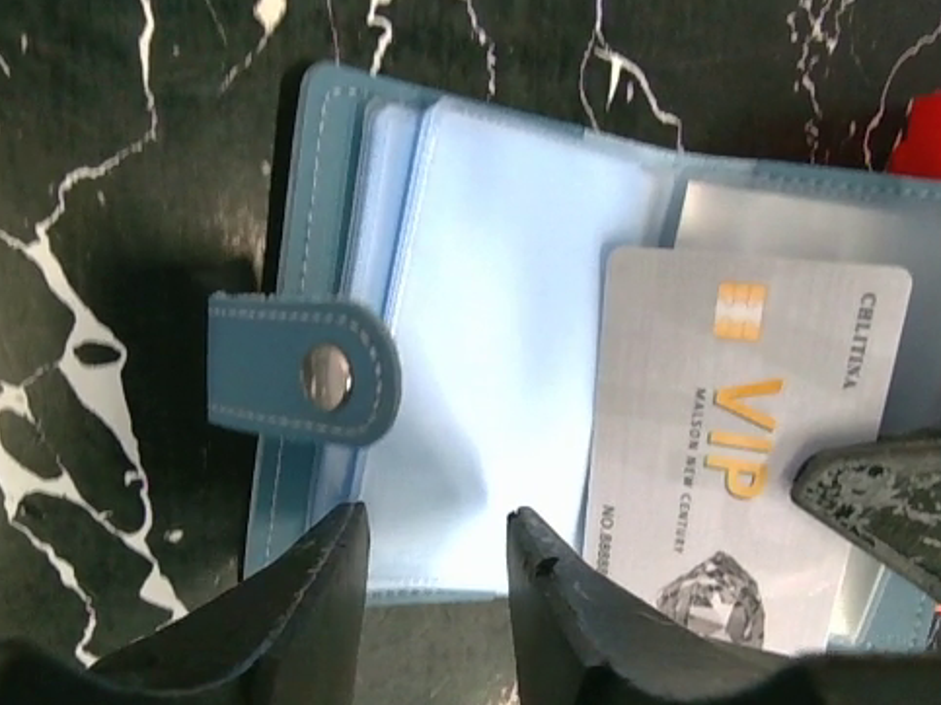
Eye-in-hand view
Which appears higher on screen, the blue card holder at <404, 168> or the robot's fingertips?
The blue card holder at <404, 168>
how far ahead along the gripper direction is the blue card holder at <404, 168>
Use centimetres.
About 3.8cm
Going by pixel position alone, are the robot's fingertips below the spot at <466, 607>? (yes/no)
No
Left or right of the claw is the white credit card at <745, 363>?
Right
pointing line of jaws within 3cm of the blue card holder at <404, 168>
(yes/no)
No
